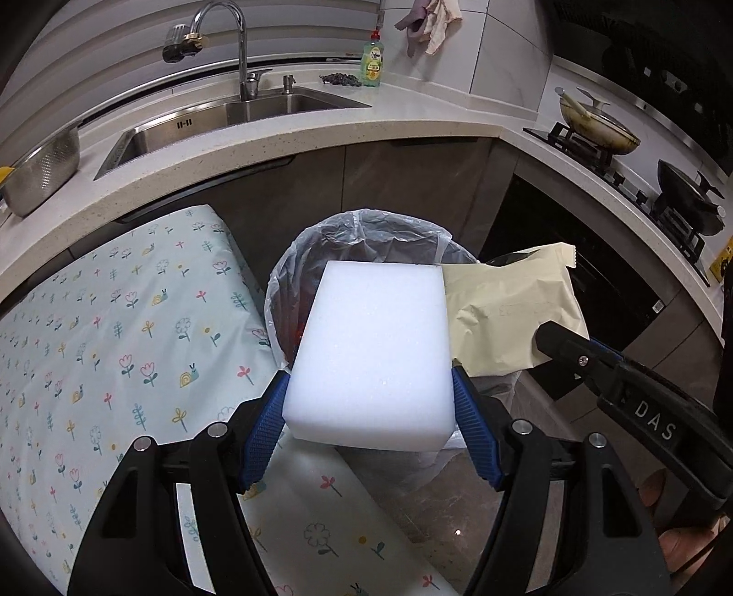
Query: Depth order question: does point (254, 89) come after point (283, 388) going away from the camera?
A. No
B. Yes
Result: B. Yes
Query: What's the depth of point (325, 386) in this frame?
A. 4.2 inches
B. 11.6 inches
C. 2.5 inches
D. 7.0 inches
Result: A. 4.2 inches
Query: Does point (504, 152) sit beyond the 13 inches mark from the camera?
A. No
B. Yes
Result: B. Yes
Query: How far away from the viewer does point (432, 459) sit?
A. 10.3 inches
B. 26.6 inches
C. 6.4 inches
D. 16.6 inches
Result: C. 6.4 inches
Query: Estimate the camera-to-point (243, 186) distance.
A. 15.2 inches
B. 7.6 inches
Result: A. 15.2 inches
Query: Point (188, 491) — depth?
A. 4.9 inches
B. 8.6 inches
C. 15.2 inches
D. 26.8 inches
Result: A. 4.9 inches
